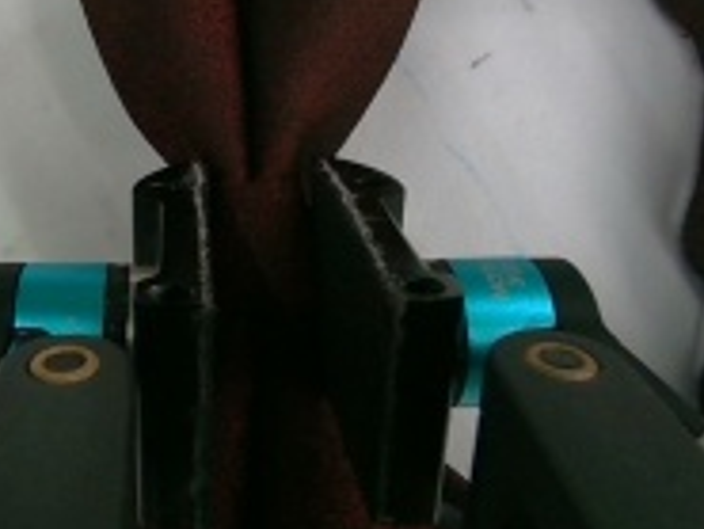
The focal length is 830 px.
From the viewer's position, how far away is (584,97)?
151 millimetres

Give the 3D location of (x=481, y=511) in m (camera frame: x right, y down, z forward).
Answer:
(0.011, 0.021, 0.078)

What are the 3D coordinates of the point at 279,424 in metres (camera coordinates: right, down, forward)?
(-0.009, 0.018, 0.098)

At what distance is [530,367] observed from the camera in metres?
0.073

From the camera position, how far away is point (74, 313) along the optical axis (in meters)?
0.081

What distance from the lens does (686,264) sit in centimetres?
15.2

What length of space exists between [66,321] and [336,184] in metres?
0.034

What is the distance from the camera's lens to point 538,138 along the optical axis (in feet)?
0.486

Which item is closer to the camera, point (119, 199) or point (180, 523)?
point (180, 523)

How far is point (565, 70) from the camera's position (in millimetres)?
150

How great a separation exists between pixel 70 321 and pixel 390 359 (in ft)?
0.103

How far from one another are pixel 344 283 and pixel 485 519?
27 mm

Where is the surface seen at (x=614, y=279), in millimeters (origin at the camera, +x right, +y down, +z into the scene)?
(42, 2, 149)

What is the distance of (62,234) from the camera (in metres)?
0.126

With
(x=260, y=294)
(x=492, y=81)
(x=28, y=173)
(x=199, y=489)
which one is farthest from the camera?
(x=492, y=81)

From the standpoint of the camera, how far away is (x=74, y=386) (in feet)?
0.208

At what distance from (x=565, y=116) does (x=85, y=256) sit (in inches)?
3.32

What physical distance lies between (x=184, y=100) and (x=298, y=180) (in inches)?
0.69

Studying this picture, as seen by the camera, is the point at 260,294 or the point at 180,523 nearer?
the point at 180,523

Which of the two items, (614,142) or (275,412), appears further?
(614,142)

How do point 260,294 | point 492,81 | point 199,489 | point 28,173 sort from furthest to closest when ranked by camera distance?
point 492,81 → point 28,173 → point 260,294 → point 199,489

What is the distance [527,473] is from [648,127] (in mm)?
101

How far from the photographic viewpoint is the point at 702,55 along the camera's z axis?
0.157 metres
